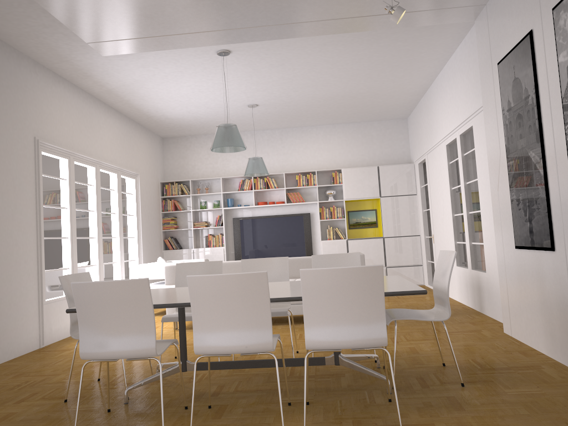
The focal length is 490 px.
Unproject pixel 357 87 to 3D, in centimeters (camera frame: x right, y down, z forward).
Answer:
(120, -189, 806)

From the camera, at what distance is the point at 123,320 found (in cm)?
292

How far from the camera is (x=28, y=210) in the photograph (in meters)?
5.75

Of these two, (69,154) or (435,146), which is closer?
(69,154)

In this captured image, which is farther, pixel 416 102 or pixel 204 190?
pixel 204 190

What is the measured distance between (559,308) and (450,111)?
3981 mm

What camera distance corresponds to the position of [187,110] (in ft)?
28.8

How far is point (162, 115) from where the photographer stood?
905 centimetres

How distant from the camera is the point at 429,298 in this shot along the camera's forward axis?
26.2 ft

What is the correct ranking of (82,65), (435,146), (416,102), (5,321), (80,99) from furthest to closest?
(416,102)
(435,146)
(80,99)
(82,65)
(5,321)

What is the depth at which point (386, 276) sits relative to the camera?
4.28 meters

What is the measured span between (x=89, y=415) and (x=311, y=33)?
4.21 metres

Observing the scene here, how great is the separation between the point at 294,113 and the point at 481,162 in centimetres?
438

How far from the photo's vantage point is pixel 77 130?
7.08 meters

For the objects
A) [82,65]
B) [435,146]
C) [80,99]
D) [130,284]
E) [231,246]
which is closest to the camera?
[130,284]

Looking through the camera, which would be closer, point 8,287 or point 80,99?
point 8,287

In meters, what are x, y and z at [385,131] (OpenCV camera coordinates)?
(2.18, -1.53, 10.54)

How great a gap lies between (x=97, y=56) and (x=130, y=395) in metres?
4.22

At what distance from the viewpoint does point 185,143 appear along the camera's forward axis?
10.9 meters

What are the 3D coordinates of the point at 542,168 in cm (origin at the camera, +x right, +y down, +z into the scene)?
(206, -27, 392)

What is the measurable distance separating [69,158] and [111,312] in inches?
177

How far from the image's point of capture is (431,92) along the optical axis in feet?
27.0

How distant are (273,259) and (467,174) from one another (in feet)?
10.8
